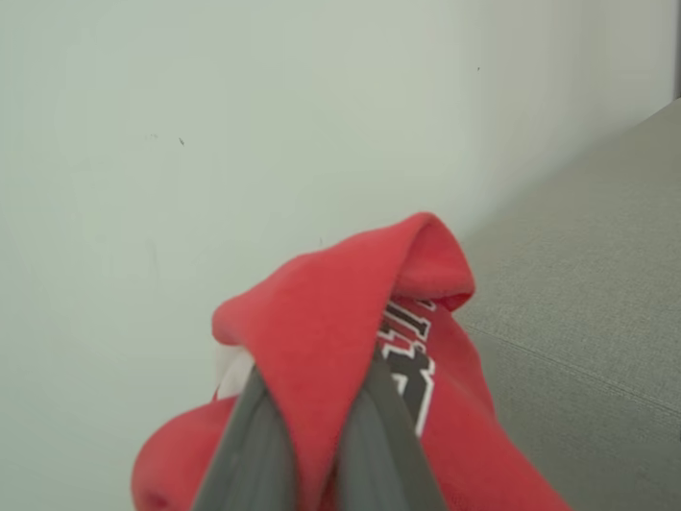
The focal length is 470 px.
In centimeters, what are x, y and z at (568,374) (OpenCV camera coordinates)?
(23.6, 12.3, 48.6)

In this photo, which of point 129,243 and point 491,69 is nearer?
point 129,243

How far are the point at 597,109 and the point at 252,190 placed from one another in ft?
3.211

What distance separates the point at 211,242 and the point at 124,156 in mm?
155

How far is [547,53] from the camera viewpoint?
3.288 feet

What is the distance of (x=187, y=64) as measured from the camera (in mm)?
562

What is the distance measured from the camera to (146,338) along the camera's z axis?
588mm

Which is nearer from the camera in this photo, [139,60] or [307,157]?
[139,60]

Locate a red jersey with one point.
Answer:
(322, 308)

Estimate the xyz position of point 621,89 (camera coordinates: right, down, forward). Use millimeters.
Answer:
(736, -434, 1244)

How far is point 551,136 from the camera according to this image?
108.2 centimetres

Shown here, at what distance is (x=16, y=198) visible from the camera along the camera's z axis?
47.4 centimetres

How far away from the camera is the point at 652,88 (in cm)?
135.7

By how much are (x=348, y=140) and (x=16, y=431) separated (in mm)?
594

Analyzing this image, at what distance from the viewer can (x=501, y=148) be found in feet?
3.196

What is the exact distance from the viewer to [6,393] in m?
0.496

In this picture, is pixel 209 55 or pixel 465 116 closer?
pixel 209 55

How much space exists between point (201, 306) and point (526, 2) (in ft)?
2.778
